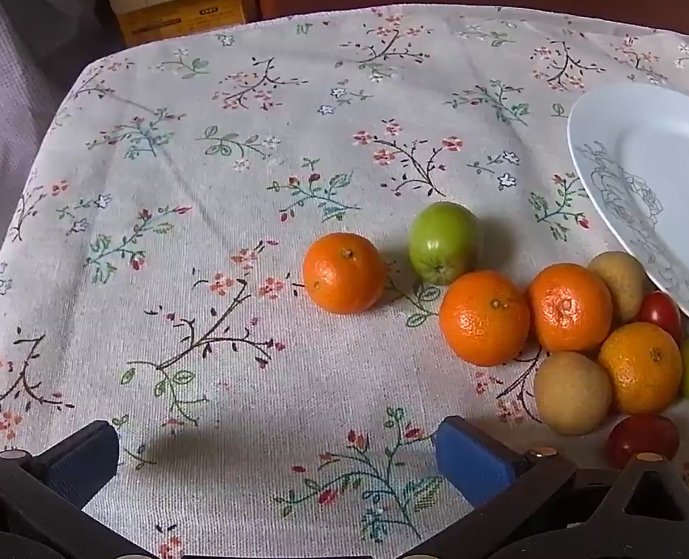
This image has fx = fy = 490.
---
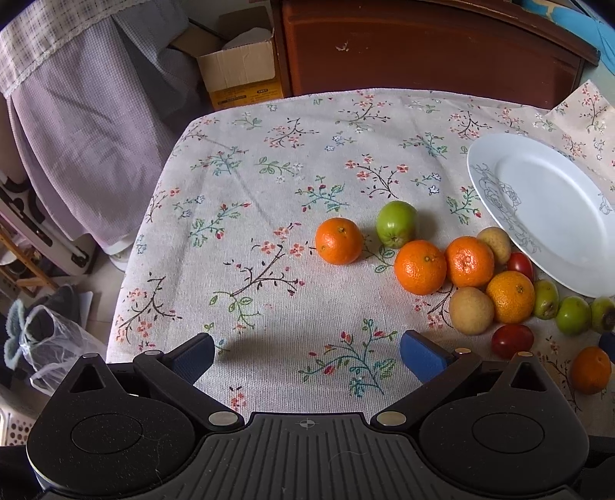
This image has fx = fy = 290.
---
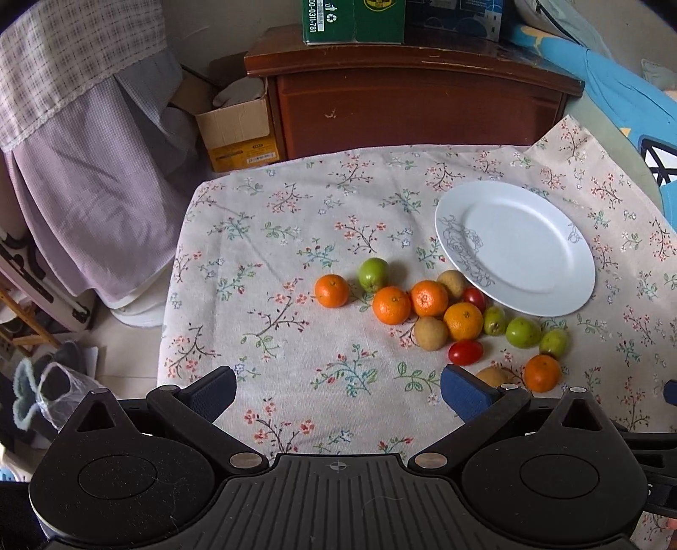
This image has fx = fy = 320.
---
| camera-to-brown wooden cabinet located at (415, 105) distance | 366 mm |
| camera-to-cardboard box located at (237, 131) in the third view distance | 478 mm |
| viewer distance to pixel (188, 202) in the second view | 232 mm |
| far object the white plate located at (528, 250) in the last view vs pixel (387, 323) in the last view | The white plate located at (528, 250) in the last view |
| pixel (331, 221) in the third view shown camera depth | 352 mm |
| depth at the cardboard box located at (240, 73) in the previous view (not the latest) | 381 mm |
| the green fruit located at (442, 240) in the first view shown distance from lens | 176 mm |
